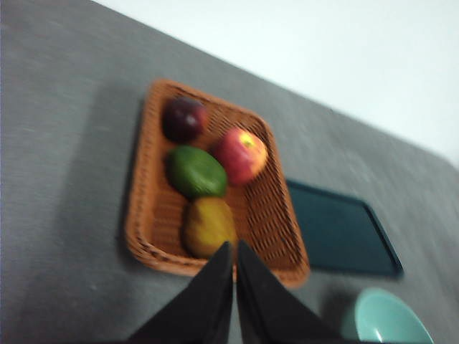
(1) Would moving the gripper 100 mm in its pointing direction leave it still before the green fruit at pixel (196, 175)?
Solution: yes
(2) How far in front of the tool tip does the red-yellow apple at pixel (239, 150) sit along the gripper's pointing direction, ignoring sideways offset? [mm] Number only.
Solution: 289
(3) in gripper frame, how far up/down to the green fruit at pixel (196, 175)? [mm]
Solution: 61 down
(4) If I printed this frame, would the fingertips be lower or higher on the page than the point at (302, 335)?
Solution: higher
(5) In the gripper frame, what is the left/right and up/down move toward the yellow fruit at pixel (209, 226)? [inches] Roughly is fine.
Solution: 1 left / 4 down
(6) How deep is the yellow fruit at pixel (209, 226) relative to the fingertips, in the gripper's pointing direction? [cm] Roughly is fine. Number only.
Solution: 19
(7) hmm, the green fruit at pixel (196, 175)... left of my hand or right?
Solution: left
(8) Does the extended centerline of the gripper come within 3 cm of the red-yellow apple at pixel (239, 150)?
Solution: no
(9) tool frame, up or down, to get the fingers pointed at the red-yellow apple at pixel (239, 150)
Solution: down
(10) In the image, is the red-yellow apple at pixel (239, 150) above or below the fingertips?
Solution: above
